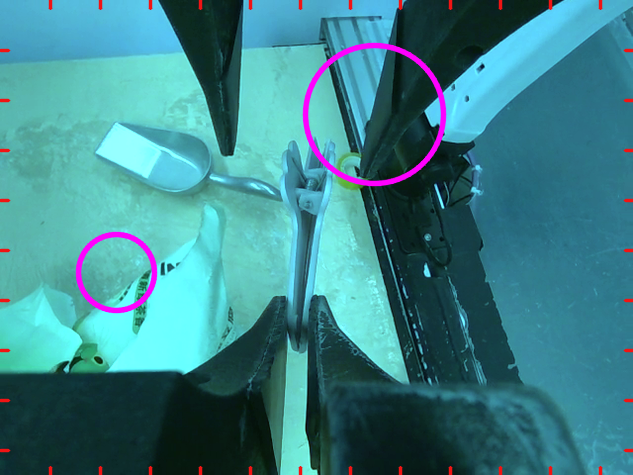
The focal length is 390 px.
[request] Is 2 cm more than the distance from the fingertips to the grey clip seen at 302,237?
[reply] No
